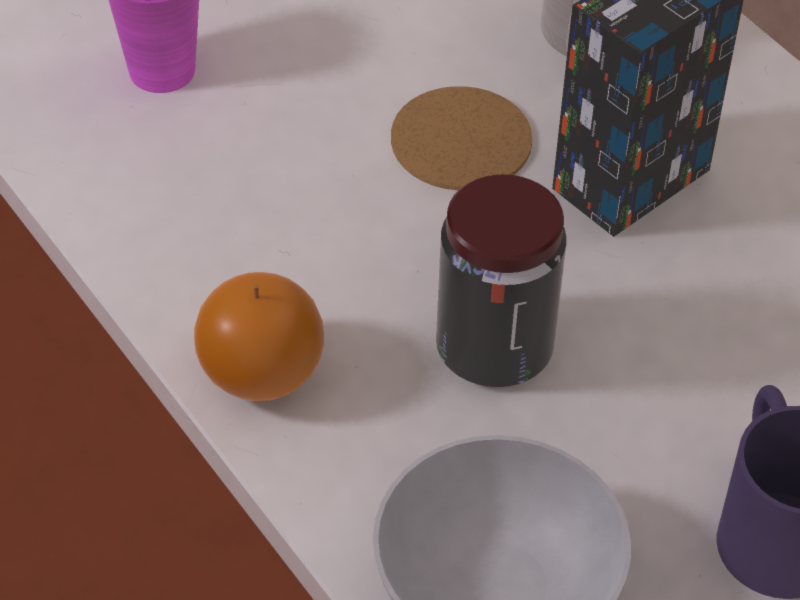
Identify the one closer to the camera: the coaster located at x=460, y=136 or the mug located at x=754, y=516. the mug
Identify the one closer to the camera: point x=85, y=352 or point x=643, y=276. point x=643, y=276
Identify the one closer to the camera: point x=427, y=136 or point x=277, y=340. point x=277, y=340
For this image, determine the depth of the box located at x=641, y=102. 1.199m
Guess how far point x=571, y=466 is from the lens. 1.110m
